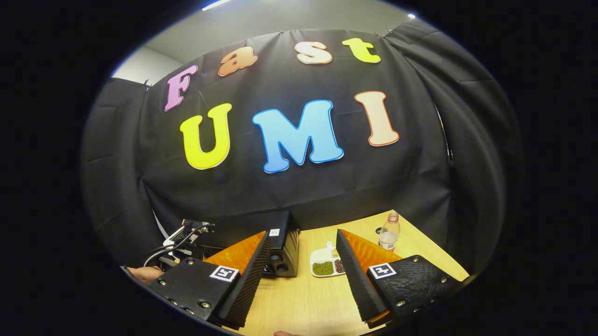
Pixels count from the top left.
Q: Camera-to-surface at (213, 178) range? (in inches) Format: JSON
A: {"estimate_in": 24.8}
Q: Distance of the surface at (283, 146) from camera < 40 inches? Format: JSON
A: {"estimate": true}
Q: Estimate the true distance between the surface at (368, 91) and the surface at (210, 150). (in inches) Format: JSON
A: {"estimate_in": 31.2}
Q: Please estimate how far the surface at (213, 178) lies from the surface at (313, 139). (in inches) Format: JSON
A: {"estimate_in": 19.7}
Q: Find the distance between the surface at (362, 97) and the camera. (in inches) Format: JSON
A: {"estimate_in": 21.5}
